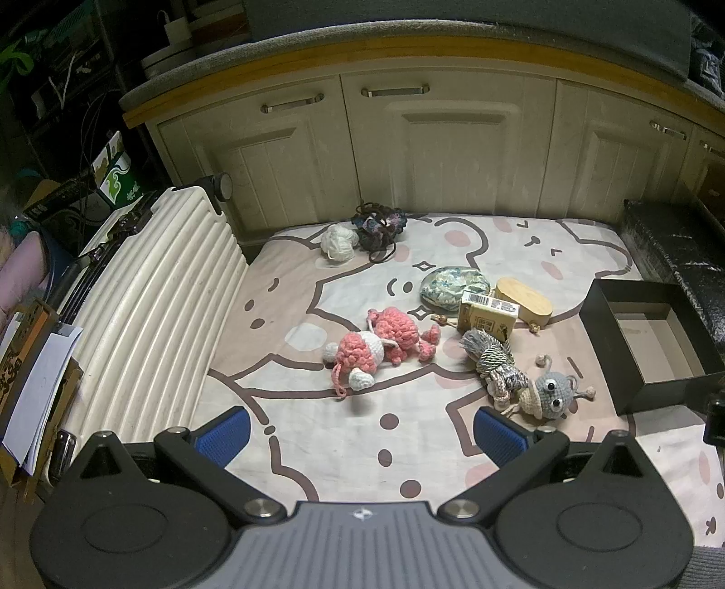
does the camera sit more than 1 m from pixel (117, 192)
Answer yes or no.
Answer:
No
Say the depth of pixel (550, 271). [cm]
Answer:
49.7 cm
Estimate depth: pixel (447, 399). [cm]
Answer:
38.1 cm
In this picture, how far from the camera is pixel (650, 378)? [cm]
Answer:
34.9 cm
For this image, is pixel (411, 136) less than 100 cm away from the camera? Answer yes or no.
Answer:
Yes
